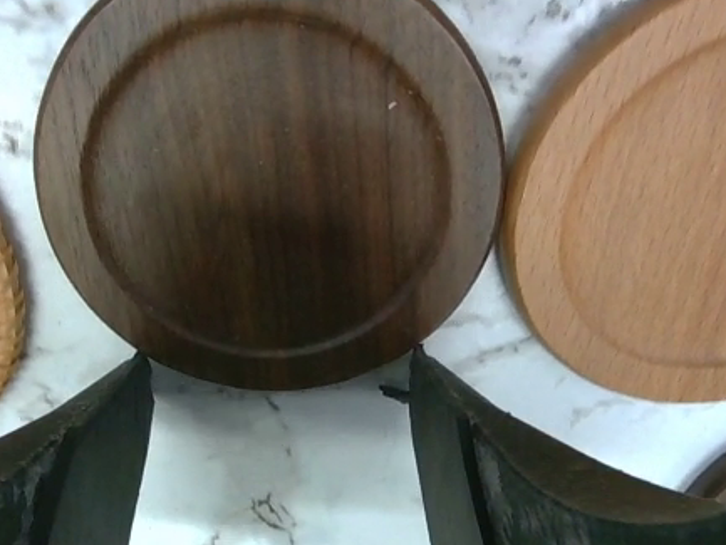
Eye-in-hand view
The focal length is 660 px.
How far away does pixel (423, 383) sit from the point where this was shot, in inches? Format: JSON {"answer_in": 5.2}
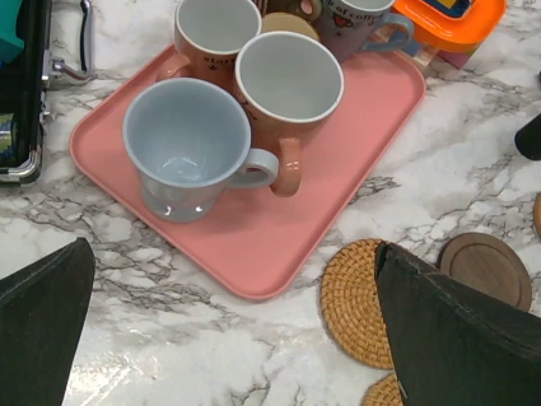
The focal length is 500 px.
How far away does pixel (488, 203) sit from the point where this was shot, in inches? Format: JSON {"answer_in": 19.1}
